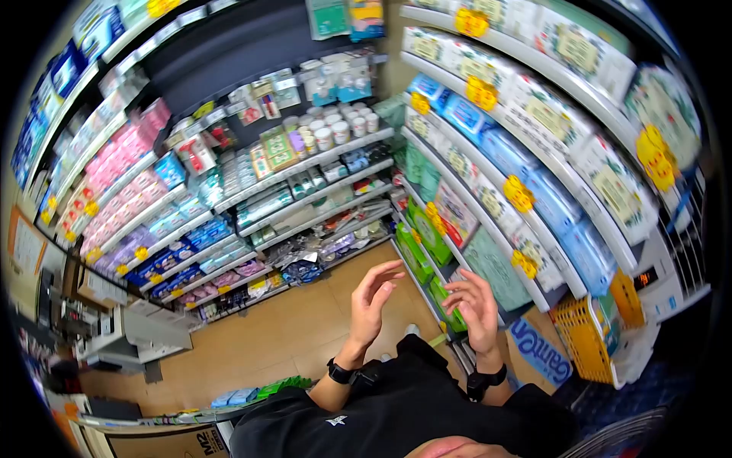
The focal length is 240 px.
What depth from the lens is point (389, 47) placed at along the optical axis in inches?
34.21

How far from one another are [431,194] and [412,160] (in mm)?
187

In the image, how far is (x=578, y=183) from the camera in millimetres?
313

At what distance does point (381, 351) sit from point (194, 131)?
1.68 m

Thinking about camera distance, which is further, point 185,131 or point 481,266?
point 481,266

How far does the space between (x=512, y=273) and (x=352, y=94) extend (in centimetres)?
92.5

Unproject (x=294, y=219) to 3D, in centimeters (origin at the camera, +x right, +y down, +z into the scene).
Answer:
(-36.2, -4.6, 124.1)

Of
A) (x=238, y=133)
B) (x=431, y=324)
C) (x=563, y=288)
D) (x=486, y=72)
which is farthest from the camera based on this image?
(x=431, y=324)

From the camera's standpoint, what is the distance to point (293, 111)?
3.242 ft

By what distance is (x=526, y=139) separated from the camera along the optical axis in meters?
0.40

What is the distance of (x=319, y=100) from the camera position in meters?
0.91

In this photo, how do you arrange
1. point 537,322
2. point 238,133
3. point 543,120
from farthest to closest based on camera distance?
point 238,133 → point 537,322 → point 543,120

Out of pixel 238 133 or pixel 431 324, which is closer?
pixel 238 133

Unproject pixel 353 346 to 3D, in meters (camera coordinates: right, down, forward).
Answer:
(-0.014, 0.200, 0.365)

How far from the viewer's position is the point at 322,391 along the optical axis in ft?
1.24

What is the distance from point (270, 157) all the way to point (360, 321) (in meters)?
0.84

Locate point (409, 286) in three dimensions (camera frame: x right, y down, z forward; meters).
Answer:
(0.357, 0.433, 1.696)

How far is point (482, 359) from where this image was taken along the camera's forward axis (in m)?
0.33

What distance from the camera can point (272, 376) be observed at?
1.49 m

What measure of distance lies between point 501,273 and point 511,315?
0.21m

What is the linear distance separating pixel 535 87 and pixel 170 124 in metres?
1.21

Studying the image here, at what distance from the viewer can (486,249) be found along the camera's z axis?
78.3cm
